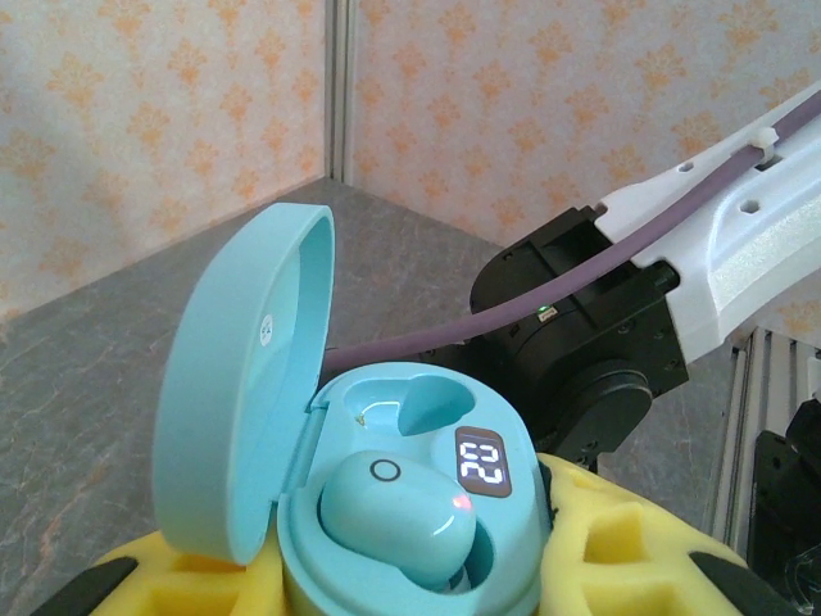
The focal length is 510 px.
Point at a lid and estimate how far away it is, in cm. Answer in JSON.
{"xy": [237, 385], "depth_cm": 4.8}
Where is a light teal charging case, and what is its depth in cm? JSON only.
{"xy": [372, 584], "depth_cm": 5.9}
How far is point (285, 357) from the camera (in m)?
0.095
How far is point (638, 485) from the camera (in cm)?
46.8
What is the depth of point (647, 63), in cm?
61.5
